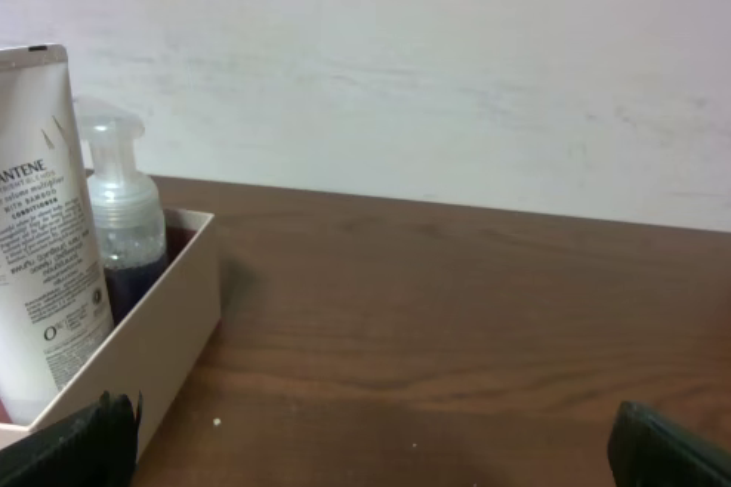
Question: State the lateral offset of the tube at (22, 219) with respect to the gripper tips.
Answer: Around 0.133m to the left.

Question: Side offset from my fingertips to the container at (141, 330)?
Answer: Should be 0.121m to the left.

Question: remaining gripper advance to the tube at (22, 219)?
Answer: Around 0.098m to go.

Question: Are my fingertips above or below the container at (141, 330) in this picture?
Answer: In the picture, the fingertips are below the container at (141, 330).

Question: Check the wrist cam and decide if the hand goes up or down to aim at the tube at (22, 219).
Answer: That's a move up.

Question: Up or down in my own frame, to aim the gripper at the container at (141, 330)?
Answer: You'd move down.

